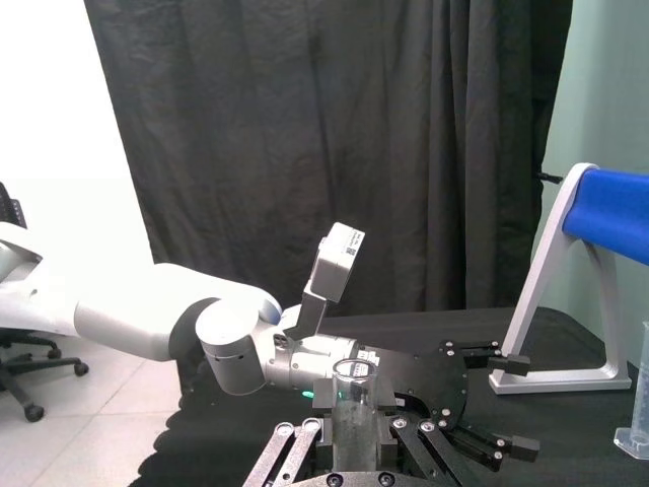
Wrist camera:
What's the distance from my viewpoint to the test tube at (352, 405) (inches)? Number only.

5.8

I'd like the distance from the camera to the spot at pixel (234, 97). Report lengths in inches. Number only.

44.7

how much deeper in the frame is the spot at pixel (63, 447) than the spot at pixel (539, 351)
Report lengths in inches. Number only.

34.6

How far off is the spot at pixel (411, 289) from whoever took this picture (inches)? Number only.

45.3

Say which is nearer to the lens: the spot at pixel (217, 237) or the spot at pixel (172, 314).

spot at pixel (172, 314)

